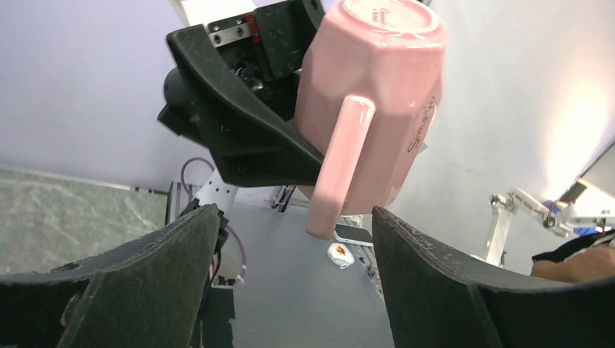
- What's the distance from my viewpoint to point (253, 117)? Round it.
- 0.18 metres
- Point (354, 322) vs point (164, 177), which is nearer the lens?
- point (354, 322)
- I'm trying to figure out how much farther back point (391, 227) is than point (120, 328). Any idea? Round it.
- 0.04 metres
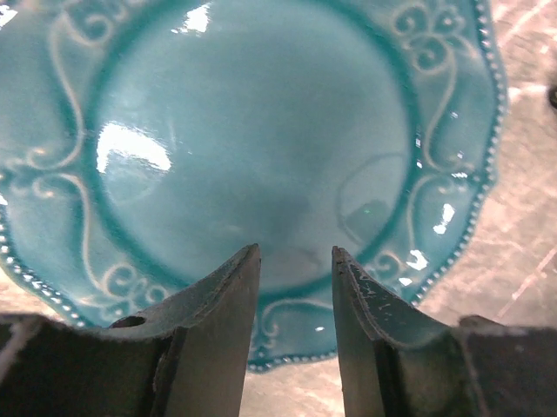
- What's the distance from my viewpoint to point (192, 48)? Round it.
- 0.14 metres
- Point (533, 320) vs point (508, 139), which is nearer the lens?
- point (508, 139)
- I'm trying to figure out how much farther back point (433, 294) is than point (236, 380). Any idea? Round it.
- 0.13 metres
